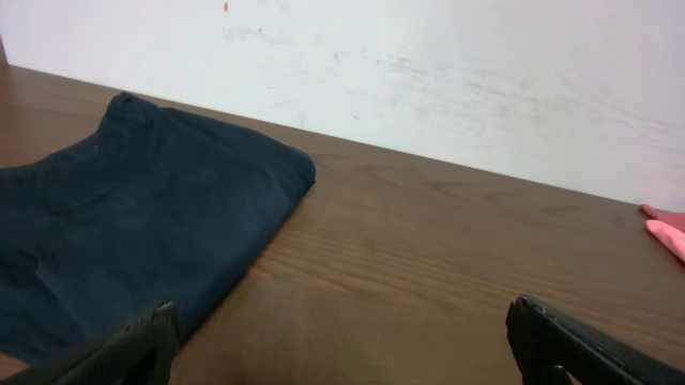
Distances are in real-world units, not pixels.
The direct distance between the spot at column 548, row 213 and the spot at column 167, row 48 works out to 66.1 cm.
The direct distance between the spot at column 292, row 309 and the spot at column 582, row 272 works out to 37.2 cm.
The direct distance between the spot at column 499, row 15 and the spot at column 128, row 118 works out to 52.5 cm.
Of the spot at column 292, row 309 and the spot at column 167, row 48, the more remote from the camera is the spot at column 167, row 48.
